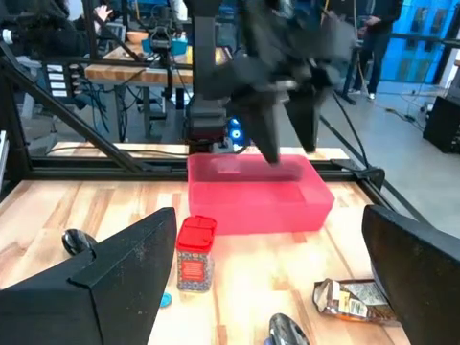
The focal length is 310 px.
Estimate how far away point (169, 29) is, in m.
1.465
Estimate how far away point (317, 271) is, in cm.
48.0
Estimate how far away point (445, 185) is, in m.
2.514
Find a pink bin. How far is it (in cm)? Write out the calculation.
Pixel: (256, 191)
Opposite edges: (189, 194), (332, 194)
Apparent span = 332 - 189 = 143 px
Real span ≈ 27.8 cm
Depth = focal length * real span / apparent span = 310 * 27.8 / 143 = 60.3 cm
